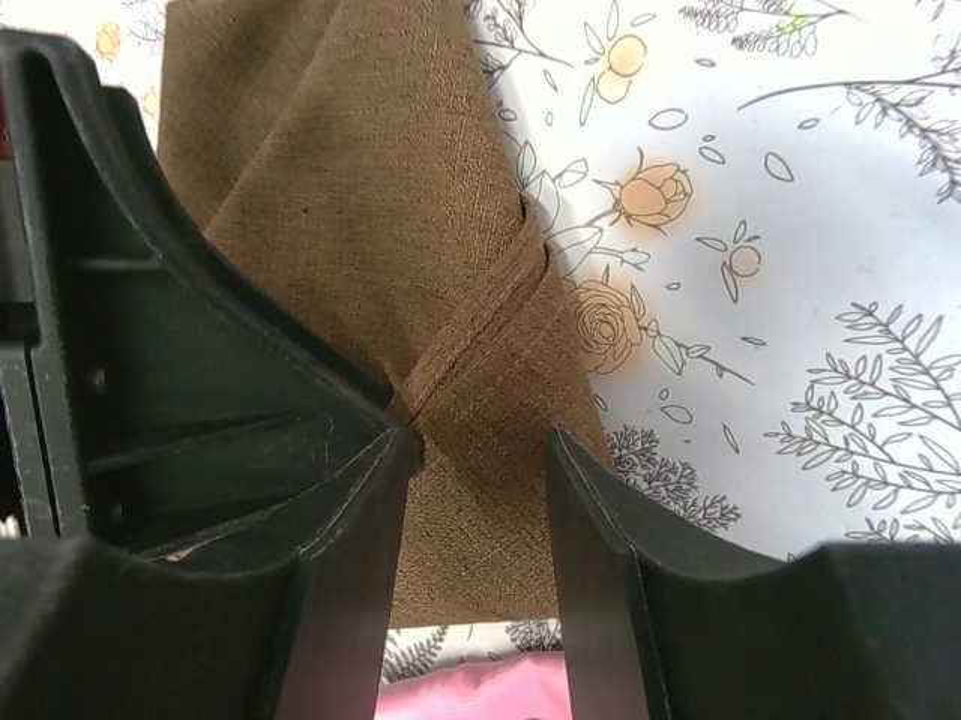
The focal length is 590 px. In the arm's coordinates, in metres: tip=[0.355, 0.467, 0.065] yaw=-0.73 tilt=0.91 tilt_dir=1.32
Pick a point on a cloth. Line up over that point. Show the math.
Cloth: at (518, 689)
Going straight down, the gripper lands at: (491, 436)
Offset right in the image ≈ -0.007 m, after correcting for the viewing angle (in raw pixels, the point is right of the landing spot)
Offset up in the image ≈ -0.092 m
Image right, in the arm's axes = (cos(yaw), sin(yaw)) = (cos(-0.73), sin(-0.73)) = (0.745, -0.667)
Image up, in the arm's axes = (-sin(yaw), cos(yaw)) = (0.667, 0.745)
Move = offset right · image right + offset up · image up = -0.007 · (0.745, -0.667) + (-0.092) · (0.667, 0.745) = (-0.067, -0.064) m
Target = tip + move = (0.355, 0.467) + (-0.067, -0.064) = (0.288, 0.403) m
Distance to move = √((-0.067)² + (-0.064)²) = 0.093 m
Lined up already (within 0.02 m)? 0.093 ≥ 0.02, so no
